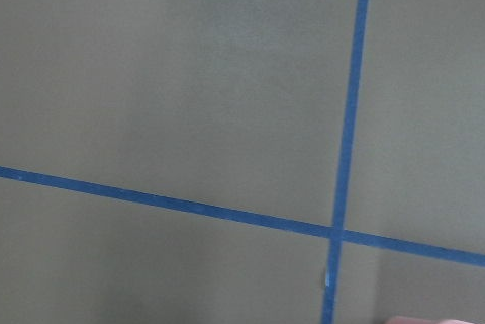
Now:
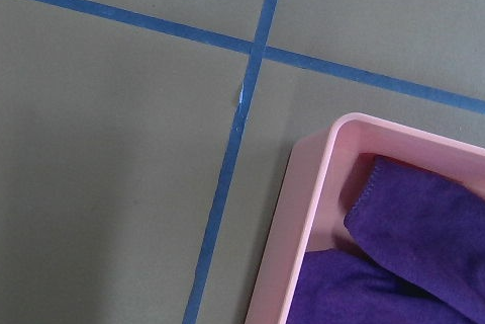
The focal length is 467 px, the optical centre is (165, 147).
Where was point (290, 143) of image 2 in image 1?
[380, 321]
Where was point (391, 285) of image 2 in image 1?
out of view
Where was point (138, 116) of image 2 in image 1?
[233, 303]
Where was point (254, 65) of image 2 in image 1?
[335, 248]
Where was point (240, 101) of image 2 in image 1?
[327, 283]
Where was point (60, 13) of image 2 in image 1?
[156, 212]
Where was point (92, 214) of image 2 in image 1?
out of view
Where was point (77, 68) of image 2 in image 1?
[174, 260]
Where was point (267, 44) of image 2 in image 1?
[344, 228]
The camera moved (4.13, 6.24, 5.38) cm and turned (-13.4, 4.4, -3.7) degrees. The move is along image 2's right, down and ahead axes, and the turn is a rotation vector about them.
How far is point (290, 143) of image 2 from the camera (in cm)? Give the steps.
Match in image 1: (380, 321)
Lens distortion: small
With the camera's turn undone = (380, 321) rotated by (13.4, -4.4, 3.7) degrees = (320, 212)
Parallax in y = 212 - 143 = 69 px
Pixels from centre = 212 - 147 = 65 px
Depth = (focal length · move down - pixels from centre · move ahead) / parallax = (467 · 6.24 - 65 · 5.38) / 69 = (2914.08 - 349.7) / 69 = 2564.38 / 69 = 37.2 cm
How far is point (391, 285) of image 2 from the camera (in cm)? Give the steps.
Match in image 1: out of view, so can't triangulate
Estimated depth ≈ 33.7 cm
